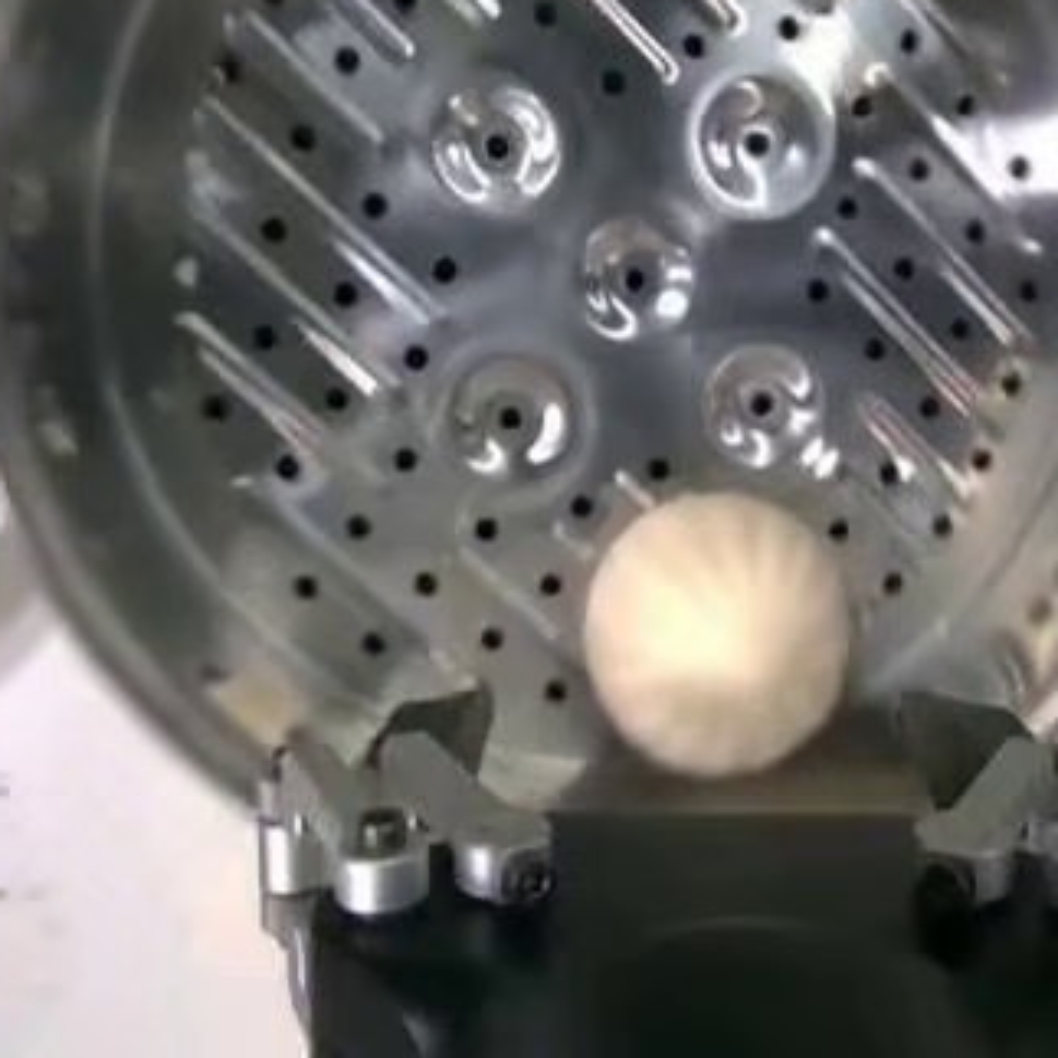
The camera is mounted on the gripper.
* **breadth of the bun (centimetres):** 7
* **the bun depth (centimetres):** 27
